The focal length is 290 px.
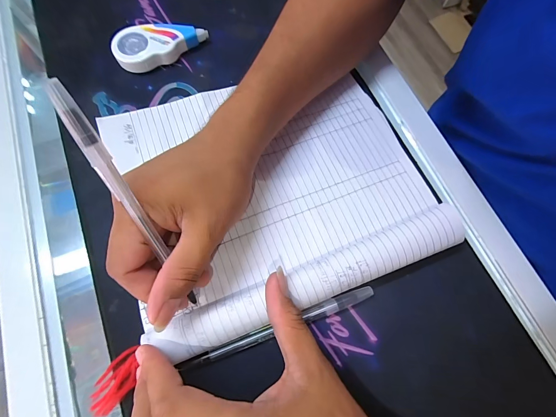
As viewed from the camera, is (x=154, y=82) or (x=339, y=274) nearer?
(x=339, y=274)

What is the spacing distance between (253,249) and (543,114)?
0.205m

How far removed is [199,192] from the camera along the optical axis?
17.7cm

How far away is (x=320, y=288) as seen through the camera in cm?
20.9

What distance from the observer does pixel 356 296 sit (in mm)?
225

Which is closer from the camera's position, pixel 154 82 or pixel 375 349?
pixel 375 349

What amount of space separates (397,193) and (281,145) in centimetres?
11.0

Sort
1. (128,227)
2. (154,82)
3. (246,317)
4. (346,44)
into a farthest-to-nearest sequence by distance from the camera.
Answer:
(154,82), (346,44), (246,317), (128,227)

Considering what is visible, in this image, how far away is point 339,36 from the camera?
0.245m

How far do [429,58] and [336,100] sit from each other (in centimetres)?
182.3

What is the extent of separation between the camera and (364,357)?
216 mm

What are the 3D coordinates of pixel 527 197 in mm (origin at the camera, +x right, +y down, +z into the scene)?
(187, -9, 218)

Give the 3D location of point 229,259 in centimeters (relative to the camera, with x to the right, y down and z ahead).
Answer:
(-3.8, 4.0, 22.9)

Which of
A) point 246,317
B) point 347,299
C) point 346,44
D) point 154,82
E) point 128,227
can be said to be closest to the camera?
point 128,227

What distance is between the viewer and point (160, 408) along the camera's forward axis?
0.488ft

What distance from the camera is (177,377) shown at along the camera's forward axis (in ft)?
0.539

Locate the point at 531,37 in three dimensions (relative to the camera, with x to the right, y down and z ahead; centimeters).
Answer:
(15.5, -10.4, 17.7)

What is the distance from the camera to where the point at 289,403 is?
0.514 ft

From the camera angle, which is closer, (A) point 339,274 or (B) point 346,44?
(A) point 339,274

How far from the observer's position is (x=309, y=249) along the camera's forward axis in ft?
0.757

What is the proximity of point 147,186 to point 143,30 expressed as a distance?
0.688 ft

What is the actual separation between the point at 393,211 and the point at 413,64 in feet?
6.001

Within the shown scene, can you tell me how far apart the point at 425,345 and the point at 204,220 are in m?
0.191
